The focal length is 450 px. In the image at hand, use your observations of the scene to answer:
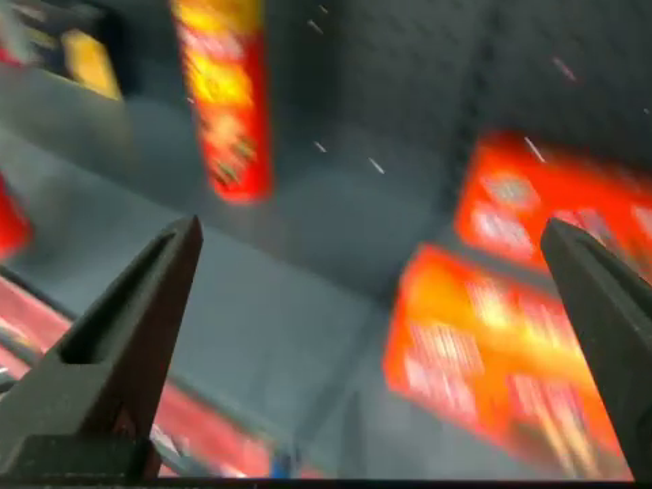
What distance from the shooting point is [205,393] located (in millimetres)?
320

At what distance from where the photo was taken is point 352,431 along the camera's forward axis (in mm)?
300

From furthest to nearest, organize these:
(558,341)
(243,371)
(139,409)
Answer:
(243,371), (558,341), (139,409)

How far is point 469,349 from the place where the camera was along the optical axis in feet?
0.860

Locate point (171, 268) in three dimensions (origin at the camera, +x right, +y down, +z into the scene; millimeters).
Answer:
(-34, 5, 101)

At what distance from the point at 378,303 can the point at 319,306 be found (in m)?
0.048

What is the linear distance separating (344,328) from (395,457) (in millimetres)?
102

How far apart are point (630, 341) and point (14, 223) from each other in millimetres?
398

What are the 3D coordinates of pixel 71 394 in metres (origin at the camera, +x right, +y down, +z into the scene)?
(-0.039, 0.023, 0.069)

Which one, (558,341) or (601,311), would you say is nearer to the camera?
(601,311)

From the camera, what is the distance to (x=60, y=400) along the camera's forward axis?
68 mm

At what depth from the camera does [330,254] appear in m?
0.399

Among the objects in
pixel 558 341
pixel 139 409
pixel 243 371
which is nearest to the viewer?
pixel 139 409

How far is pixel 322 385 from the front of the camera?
322 millimetres

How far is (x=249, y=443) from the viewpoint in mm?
304

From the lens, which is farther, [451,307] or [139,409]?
[451,307]

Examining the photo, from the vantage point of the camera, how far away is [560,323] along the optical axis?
235mm

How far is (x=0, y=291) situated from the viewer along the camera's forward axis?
0.378 metres

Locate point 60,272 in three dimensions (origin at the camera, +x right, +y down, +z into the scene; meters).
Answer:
(-0.220, 0.023, 0.375)

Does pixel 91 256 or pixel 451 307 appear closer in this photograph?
pixel 451 307

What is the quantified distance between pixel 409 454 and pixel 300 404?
81 mm

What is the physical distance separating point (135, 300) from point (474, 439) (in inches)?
10.82

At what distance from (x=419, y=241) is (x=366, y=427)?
0.178 m
